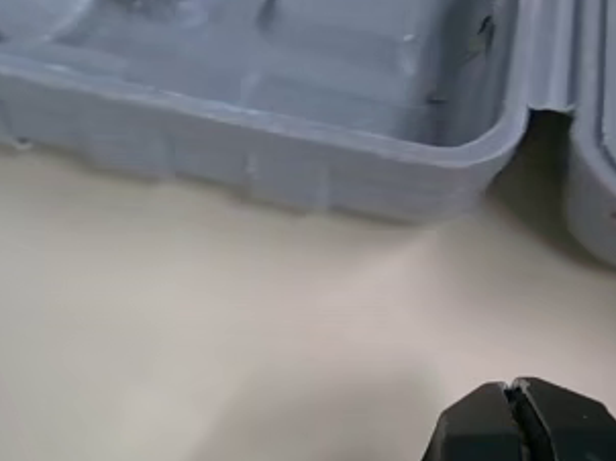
So how far away from us is point (5, 223) in this picture? In centimeters, please.
=> 13.7
So how far away from us is point (272, 192) in this picture? In centimeters, please.
=> 12.9
So how far away from us is point (519, 337) in this picture? In centimeters, please.
=> 12.2
So how far away from us is point (376, 255) in this picture? In centimeters, please.
=> 13.2
So how far away from us is point (329, 417) in this picture? In centimeters, please.
=> 11.5
So how far away from us is point (264, 333) in this picture? In centimeters, please.
=> 12.4
Tell me the distance from the viewpoint to point (519, 54). In centimeters, please.
=> 12.8
